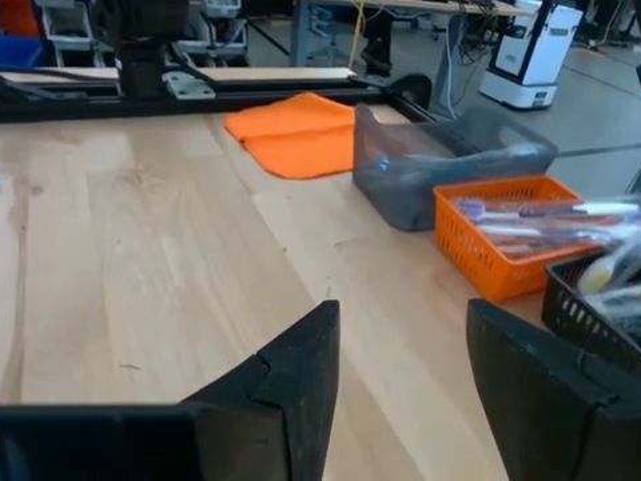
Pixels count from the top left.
Does the grey bin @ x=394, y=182 lie closer than 40cm to the tips of the claw? True or false? -> true
The gripper must shift which way to line up with the toothbrush @ x=596, y=275, left or right? -> Right, no doubt.
